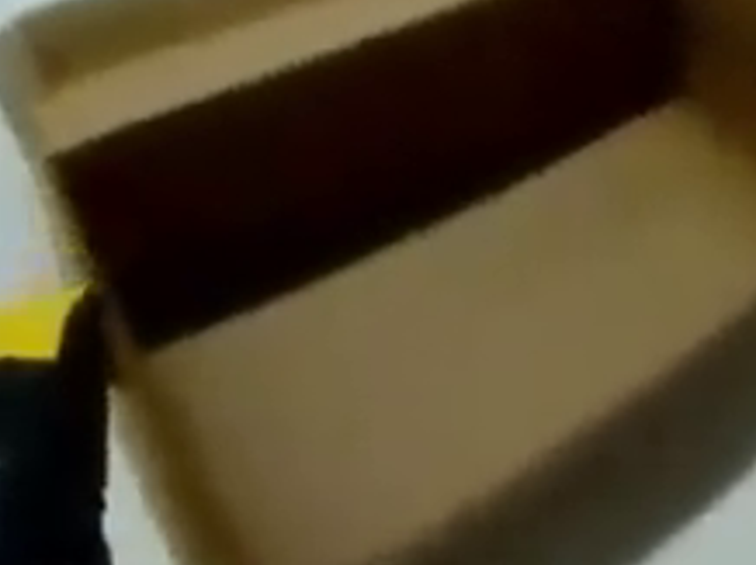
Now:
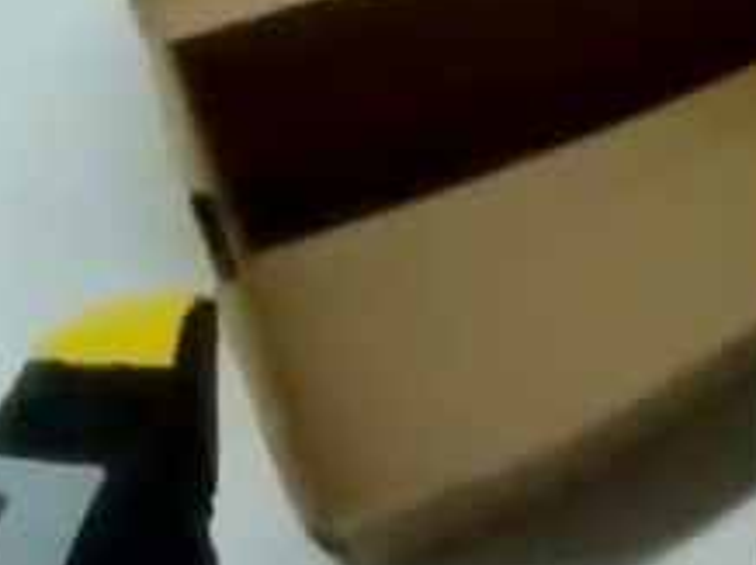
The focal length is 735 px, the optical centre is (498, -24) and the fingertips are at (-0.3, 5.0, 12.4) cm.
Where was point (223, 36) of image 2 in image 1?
[103, 144]
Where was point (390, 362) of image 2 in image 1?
[283, 448]
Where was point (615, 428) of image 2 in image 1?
[498, 501]
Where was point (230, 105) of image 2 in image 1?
[114, 211]
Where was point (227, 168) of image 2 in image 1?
[113, 274]
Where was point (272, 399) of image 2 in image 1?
[167, 492]
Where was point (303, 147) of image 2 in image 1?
[189, 245]
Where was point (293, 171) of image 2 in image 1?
[179, 269]
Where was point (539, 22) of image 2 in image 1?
[410, 103]
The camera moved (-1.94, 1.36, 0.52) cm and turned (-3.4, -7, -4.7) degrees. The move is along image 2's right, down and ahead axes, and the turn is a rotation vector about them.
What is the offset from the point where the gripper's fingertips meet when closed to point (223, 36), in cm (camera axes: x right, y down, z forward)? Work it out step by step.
Same point in image 1: (103, 144)
Lens distortion: too large to triangulate
Estimated depth ≈ 21.8 cm
Right of the camera ≈ -8.6 cm
Down from the camera ≈ 1.9 cm
From the fingertips = (right, down, depth) − fingertips = (-8.6, 1.9, 21.8) − (-0.3, 5.0, 12.4) = (-8.3, -3.1, 9.4) cm
Would the fingertips close on that exact spot? no
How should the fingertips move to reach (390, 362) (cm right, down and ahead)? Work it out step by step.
Same point in image 1: (283, 448)
Lens distortion: too large to triangulate
Estimated depth ≈ 21.7 cm
Right of the camera ≈ -3.6 cm
Down from the camera ≈ 12.8 cm
From the fingertips = (right, down, depth) − fingertips = (-3.6, 12.8, 21.7) − (-0.3, 5.0, 12.4) = (-3.3, 7.8, 9.3) cm
Would the fingertips close on that exact spot? no
